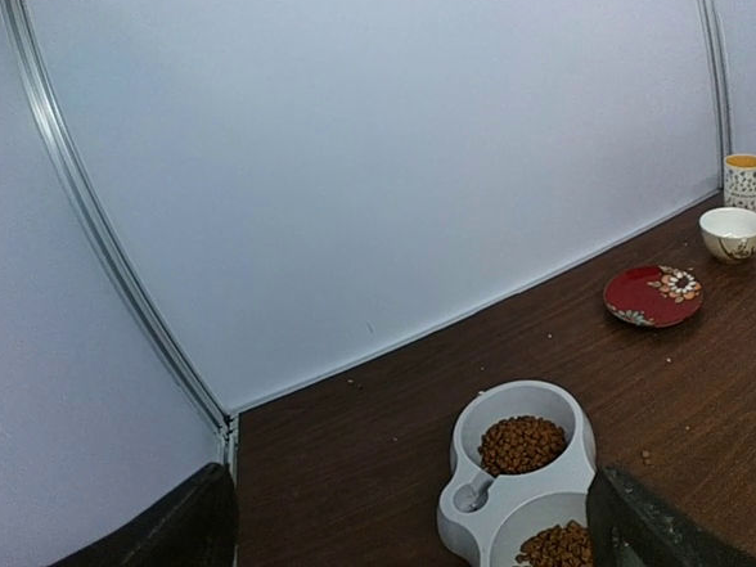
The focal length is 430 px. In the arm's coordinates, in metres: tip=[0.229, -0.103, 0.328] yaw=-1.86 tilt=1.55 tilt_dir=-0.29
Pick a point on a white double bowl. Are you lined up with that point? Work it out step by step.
White double bowl: at (490, 514)
Where the gripper would land if lowered straight down: below the image
Gap right in the image ≈ -0.005 m
Gap up in the image ≈ 0.152 m
Image right, in the arm's axes = (cos(yaw), sin(yaw)) = (cos(-1.86), sin(-1.86)) = (-0.285, -0.958)
Image up, in the arm's axes = (-sin(yaw), cos(yaw)) = (0.958, -0.285)
Move = gap right * image right + gap up * image up = -0.005 * (-0.285, -0.958) + 0.152 * (0.958, -0.285) = (0.147, -0.039) m
Target = tip + move = (0.229, -0.103) + (0.147, -0.039) = (0.376, -0.142) m
Length of the move = sqrt(0.147^2 + (-0.039)^2) = 0.152 m
Lined up (within 0.02 m)? 0.152 >= 0.02, so no
